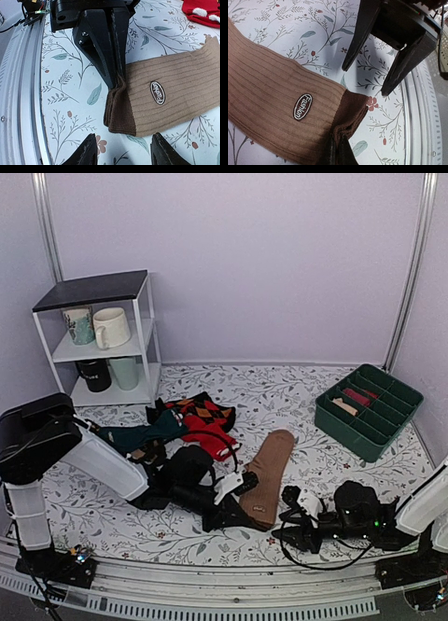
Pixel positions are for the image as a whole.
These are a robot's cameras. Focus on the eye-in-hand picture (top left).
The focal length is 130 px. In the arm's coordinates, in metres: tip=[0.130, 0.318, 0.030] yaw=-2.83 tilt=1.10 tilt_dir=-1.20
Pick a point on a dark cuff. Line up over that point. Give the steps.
Dark cuff: pixel (117, 113)
Spot straight below the gripper: (127, 142)
Error right in the picture ~ -0.006 m
Error up in the picture ~ 0.024 m
Picture right, in the arm's axes = (cos(yaw), sin(yaw)) = (cos(-2.83), sin(-2.83)) = (-0.952, -0.307)
Picture up, in the arm's axes = (-sin(yaw), cos(yaw)) = (0.307, -0.952)
Move = error right * picture right + error up * picture up = -0.006 * (-0.952, -0.307) + 0.024 * (0.307, -0.952) = (0.013, -0.021) m
Goal = tip + move = (0.130, 0.318) + (0.013, -0.021) = (0.143, 0.297) m
Length of the move = sqrt(0.013**2 + (-0.021)**2) = 0.025 m
Lined up already (within 0.02 m)? 0.025 >= 0.02, so no
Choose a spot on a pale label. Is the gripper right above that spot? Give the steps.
Pale label: pixel (156, 92)
Spot straight below the gripper: (127, 142)
Error right in the picture ~ 0.034 m
Error up in the picture ~ 0.048 m
Picture right, in the arm's axes = (cos(yaw), sin(yaw)) = (cos(-2.83), sin(-2.83)) = (-0.952, -0.307)
Picture up, in the arm's axes = (-sin(yaw), cos(yaw)) = (0.307, -0.952)
Move = error right * picture right + error up * picture up = 0.034 * (-0.952, -0.307) + 0.048 * (0.307, -0.952) = (-0.018, -0.056) m
Goal = tip + move = (0.130, 0.318) + (-0.018, -0.056) = (0.112, 0.262) m
Length of the move = sqrt((-0.018)**2 + (-0.056)**2) = 0.059 m
Lined up (within 0.02 m)? 0.059 >= 0.02, so no
